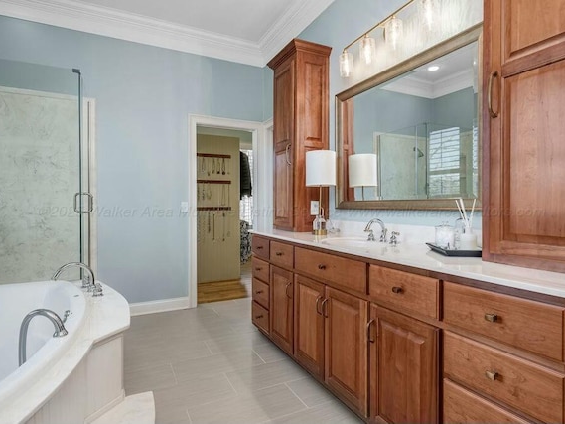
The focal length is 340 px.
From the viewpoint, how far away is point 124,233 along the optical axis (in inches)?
138

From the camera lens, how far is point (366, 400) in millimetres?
1588

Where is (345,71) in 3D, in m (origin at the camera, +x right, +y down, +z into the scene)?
(0.48, -1.07, 2.61)

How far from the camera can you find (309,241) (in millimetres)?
2114

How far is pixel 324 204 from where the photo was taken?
115 inches

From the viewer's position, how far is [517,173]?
3.90 ft

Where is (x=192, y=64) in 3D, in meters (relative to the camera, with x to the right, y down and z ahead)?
(-0.98, -1.62, 3.79)

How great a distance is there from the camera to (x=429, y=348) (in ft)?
4.15

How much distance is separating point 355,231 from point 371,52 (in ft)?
4.20

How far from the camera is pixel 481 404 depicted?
1.08 metres

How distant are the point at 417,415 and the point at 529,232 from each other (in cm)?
79

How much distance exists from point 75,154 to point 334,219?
231 centimetres

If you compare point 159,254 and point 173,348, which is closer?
point 173,348

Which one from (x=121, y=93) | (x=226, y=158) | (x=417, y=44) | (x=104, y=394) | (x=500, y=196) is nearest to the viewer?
(x=500, y=196)

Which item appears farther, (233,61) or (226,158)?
(226,158)

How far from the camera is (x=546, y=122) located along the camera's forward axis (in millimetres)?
1106

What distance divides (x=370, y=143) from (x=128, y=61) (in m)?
2.63

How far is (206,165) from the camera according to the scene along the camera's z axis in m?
5.16

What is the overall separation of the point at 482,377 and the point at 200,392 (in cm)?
156

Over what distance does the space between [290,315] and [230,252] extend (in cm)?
309

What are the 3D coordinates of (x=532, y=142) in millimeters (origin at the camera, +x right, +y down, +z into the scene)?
(846, -235, 1144)

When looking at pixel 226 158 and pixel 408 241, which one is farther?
pixel 226 158

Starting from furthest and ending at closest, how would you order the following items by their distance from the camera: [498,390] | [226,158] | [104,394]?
[226,158] > [104,394] > [498,390]
